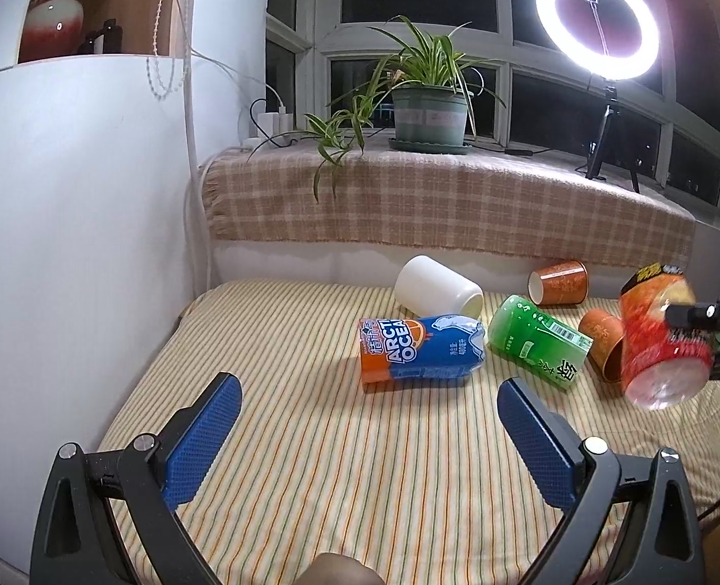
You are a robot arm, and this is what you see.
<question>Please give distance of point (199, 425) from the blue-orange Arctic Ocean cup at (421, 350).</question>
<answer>0.23 m.</answer>
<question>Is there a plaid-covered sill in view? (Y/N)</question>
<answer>Y.</answer>
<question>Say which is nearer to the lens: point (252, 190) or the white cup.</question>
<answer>The white cup.</answer>
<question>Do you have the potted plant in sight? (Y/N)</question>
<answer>Y.</answer>
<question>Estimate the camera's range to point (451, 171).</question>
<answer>0.39 m.</answer>
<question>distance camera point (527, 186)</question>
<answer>0.38 m.</answer>
